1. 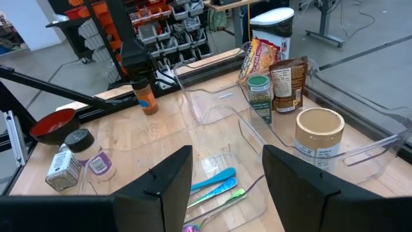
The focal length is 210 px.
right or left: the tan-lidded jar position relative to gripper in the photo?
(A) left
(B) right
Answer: B
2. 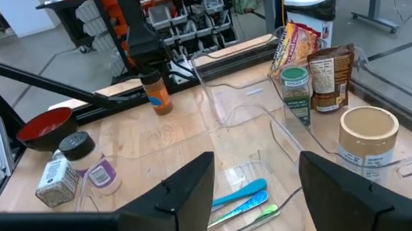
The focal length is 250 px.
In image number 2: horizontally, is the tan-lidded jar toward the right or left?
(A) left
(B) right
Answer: B
